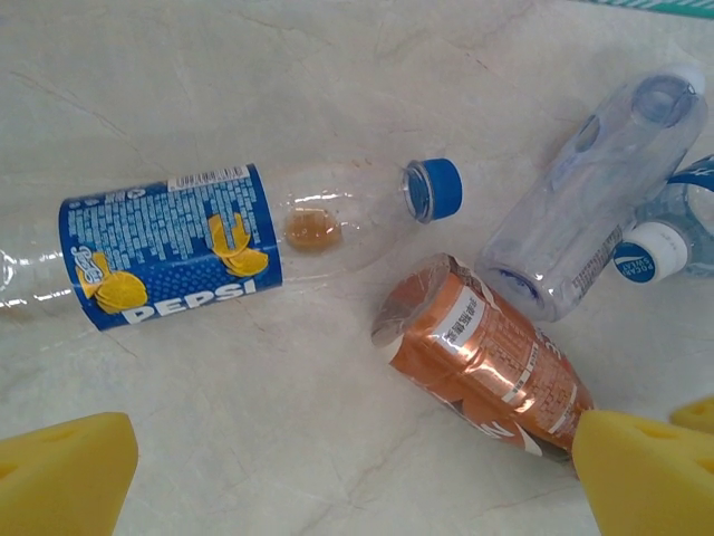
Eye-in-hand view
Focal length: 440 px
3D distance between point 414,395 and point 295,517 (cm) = 8.5
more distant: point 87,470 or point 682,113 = point 682,113
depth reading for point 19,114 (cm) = 22.0
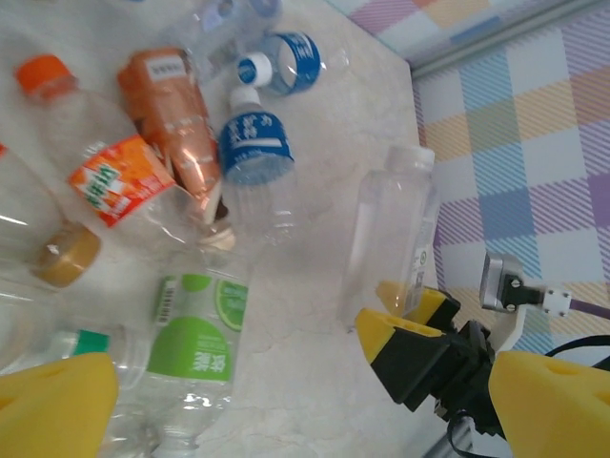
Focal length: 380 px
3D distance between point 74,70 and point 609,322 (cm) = 79.2
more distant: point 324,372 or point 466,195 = point 466,195
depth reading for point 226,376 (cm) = 27.5
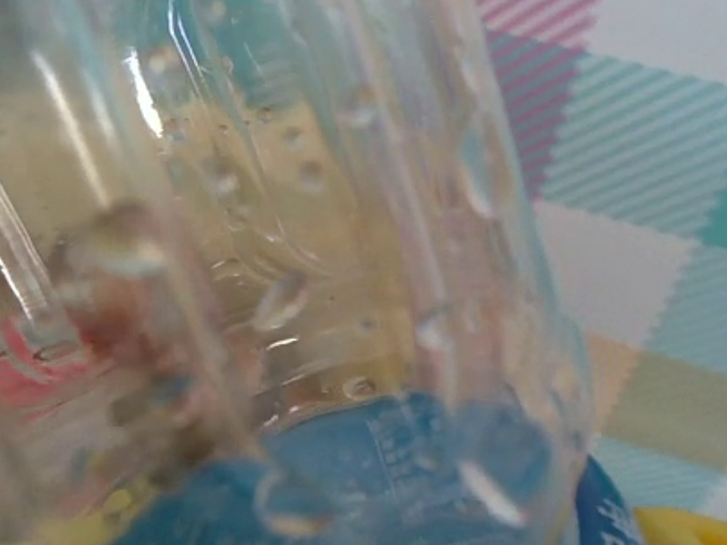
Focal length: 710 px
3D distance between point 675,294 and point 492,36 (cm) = 18.1
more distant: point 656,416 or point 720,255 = point 656,416
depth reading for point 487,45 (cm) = 34.7
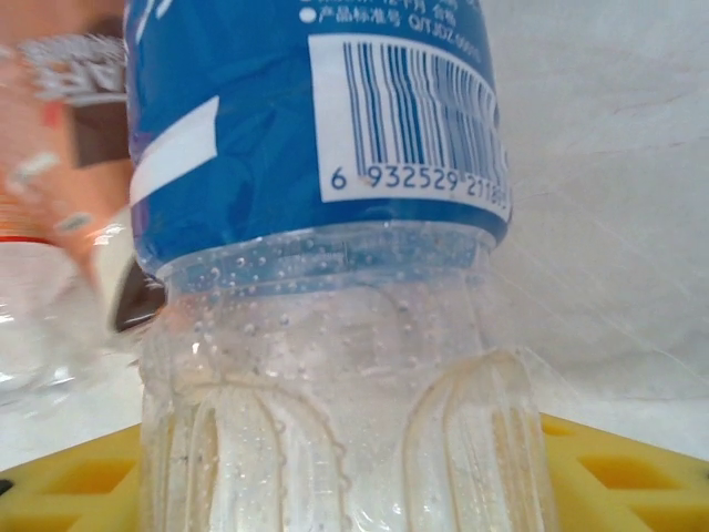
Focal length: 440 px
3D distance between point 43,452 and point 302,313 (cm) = 17.5
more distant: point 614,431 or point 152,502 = point 614,431
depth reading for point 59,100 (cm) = 11.8
